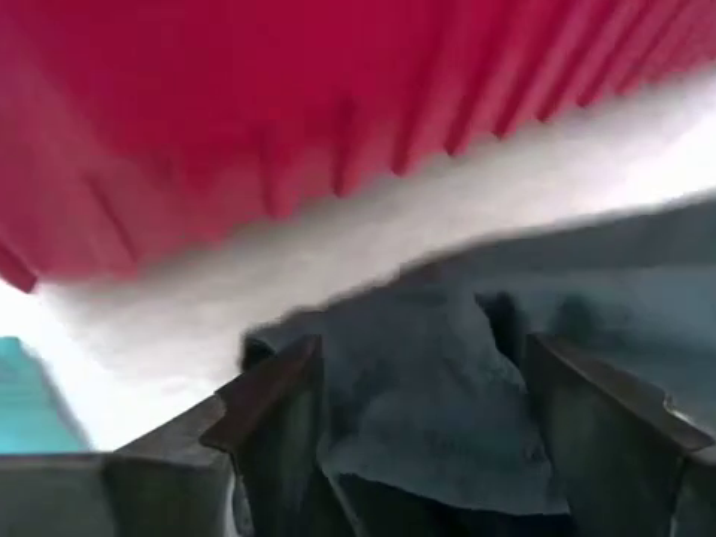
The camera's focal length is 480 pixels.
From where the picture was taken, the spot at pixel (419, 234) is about 26 cm away.
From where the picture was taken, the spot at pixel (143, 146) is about 13 cm away.
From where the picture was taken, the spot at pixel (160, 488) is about 4 cm away.
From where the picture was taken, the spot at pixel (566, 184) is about 30 cm away.
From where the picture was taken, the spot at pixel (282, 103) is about 14 cm away.
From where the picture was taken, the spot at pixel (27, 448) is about 17 cm away.
